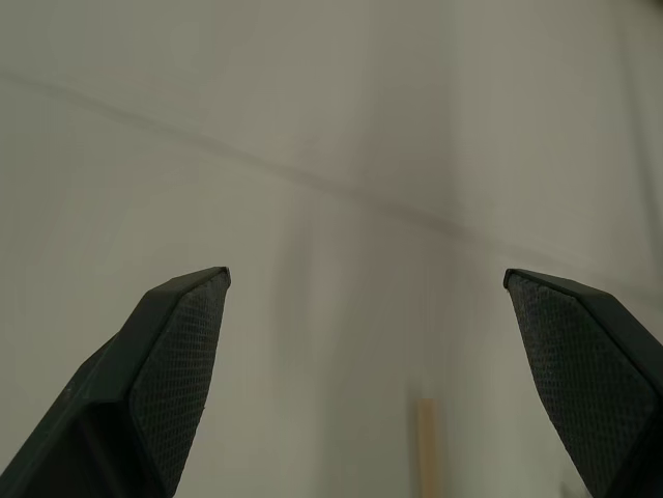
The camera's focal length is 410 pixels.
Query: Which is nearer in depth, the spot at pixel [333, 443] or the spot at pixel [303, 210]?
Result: The spot at pixel [333, 443]
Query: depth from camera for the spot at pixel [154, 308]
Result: 72 mm
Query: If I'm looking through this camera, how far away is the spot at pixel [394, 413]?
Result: 186 mm
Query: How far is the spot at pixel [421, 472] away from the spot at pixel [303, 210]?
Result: 134 mm
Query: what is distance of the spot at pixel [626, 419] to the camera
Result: 62 mm
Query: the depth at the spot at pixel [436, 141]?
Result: 244 mm
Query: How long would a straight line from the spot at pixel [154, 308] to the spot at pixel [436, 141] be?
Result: 210 mm
